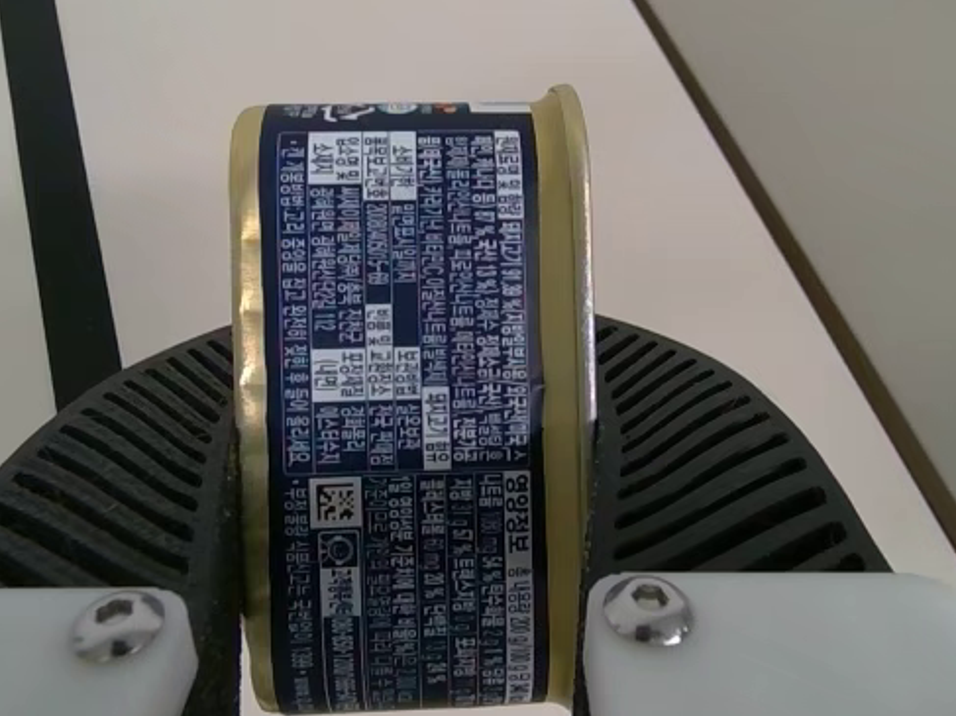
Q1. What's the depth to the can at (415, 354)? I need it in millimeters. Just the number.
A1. 93

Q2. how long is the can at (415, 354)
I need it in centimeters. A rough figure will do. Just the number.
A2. 8

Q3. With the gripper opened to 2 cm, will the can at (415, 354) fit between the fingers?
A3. no

